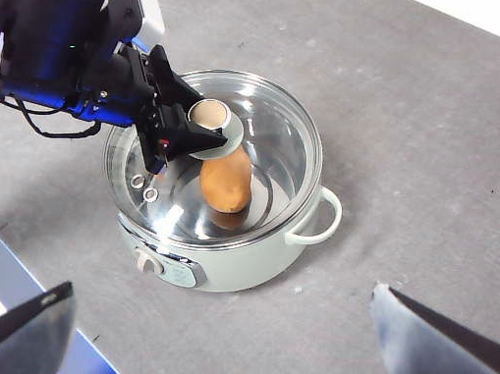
Identify whether the pot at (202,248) is left or right of the gripper in the image. left
How far is the pot from where the picture was taken (mm)? 437
